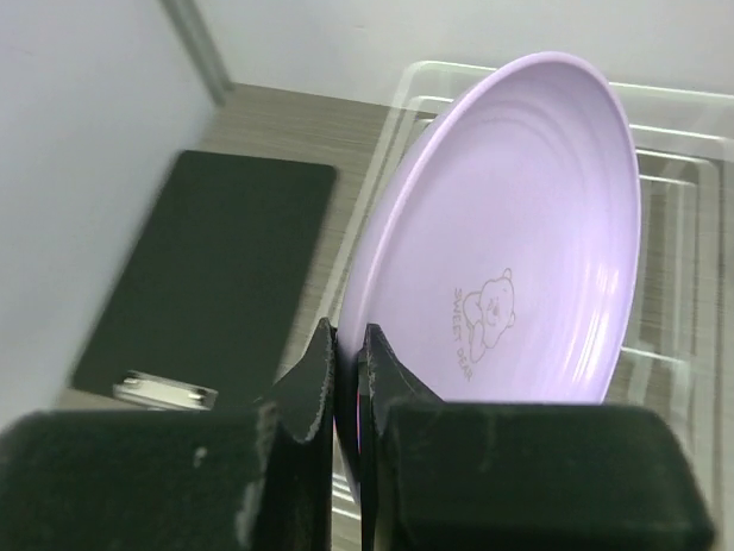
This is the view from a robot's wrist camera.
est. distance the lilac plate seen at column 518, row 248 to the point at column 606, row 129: 6 centimeters.
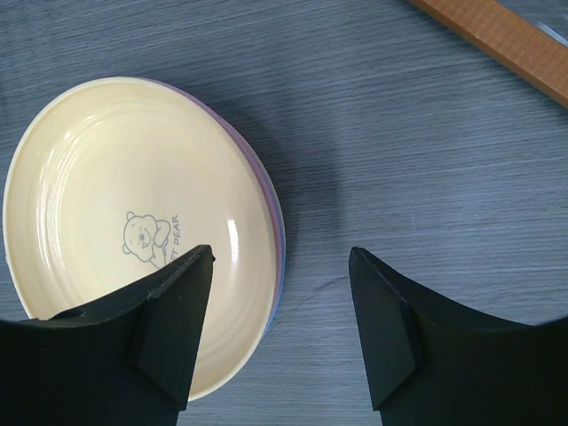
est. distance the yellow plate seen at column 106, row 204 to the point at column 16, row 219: 6 centimeters.
